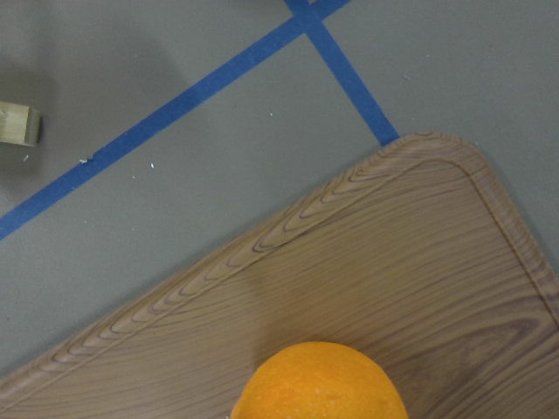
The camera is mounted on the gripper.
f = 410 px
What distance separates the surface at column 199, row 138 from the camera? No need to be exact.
209 millimetres
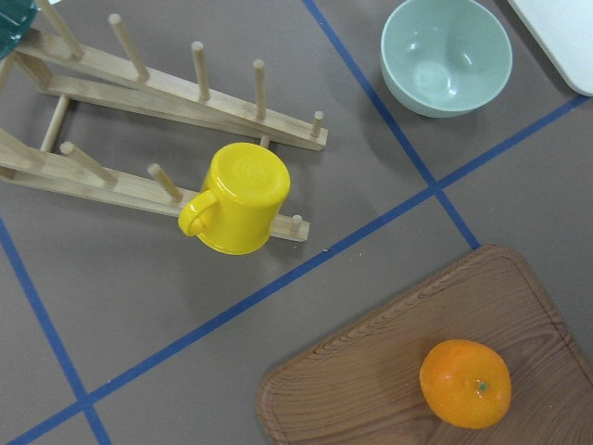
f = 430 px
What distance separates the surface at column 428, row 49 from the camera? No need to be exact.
480 millimetres
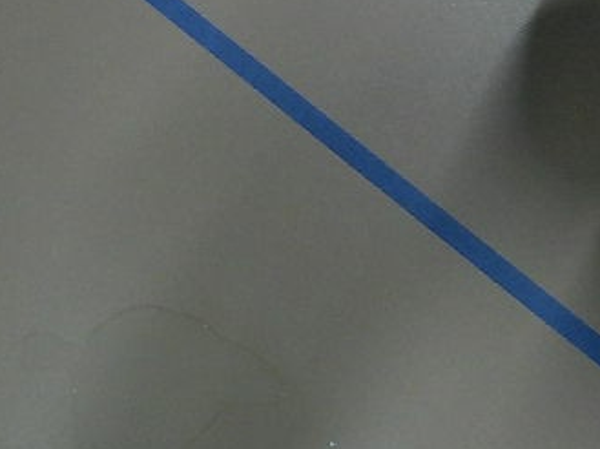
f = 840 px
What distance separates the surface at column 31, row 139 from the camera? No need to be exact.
356 millimetres
